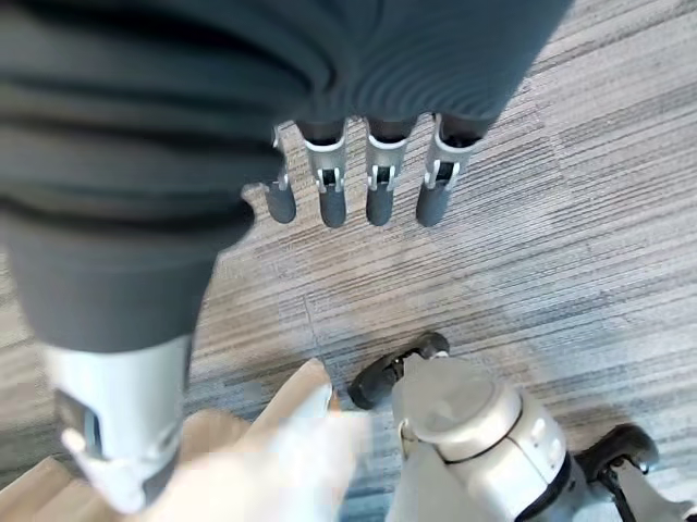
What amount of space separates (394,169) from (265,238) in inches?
16.63

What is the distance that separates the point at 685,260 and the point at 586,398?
228 mm

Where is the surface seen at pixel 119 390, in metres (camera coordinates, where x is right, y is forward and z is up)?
(-0.042, 0.067, -0.022)

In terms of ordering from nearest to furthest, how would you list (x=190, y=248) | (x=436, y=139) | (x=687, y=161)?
(x=190, y=248), (x=436, y=139), (x=687, y=161)

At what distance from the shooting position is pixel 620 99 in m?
0.45

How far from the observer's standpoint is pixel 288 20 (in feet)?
0.15

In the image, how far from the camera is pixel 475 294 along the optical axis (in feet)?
1.66

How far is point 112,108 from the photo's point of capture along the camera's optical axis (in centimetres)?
4.5

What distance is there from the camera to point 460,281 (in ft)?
1.67

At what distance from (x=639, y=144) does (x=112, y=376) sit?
614 millimetres

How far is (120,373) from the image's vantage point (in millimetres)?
66

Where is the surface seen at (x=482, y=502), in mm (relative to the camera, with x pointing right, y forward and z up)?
(82, 187, -122)

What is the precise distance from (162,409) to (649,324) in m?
0.62

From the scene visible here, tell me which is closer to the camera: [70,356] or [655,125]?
[70,356]

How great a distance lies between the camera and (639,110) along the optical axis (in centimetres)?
44.2

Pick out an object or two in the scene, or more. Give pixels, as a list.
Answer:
- floor [522,218]

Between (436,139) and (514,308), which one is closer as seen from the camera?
(436,139)

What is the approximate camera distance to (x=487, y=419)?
0.661ft
